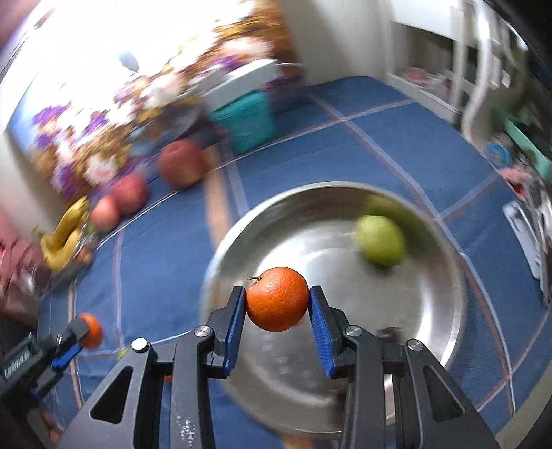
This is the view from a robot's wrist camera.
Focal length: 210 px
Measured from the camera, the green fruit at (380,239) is 16.6 cm away.
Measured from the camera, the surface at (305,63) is 34.2 cm away.
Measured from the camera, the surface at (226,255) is 20.3 cm away.
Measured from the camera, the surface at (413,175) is 22.0 cm away.
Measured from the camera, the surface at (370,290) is 18.1 cm away.
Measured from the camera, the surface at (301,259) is 21.3 cm away.
